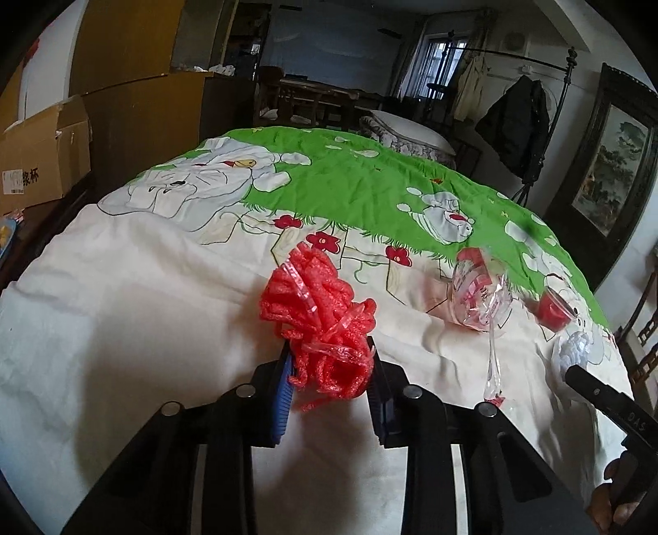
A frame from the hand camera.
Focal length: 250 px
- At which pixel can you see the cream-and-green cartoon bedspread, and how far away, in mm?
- (x=144, y=288), 127mm
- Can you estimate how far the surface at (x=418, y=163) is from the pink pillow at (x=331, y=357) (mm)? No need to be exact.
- The camera can't see the pink pillow from here.
